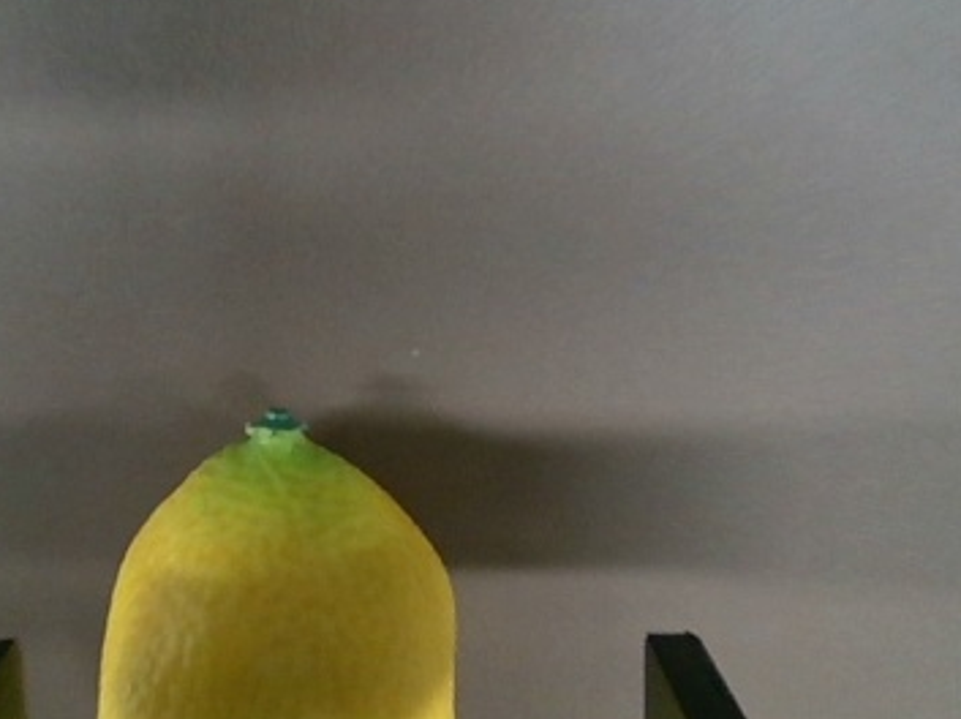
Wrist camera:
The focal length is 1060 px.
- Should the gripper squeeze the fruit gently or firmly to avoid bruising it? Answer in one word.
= Gently
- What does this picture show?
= It shows the upper part of a lemon against a plain greyish surface with soft shadows, with dark gripper tips at the bottom edge.
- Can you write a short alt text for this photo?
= A yellow lemon with a green-tinged stem end sits in front of a plain grey surface.
